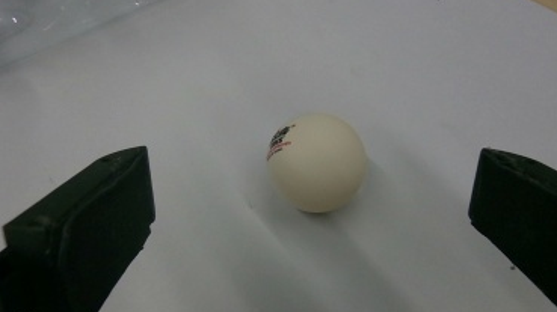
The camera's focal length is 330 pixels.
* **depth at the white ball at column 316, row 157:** 12 cm
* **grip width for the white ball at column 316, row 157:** 4 cm
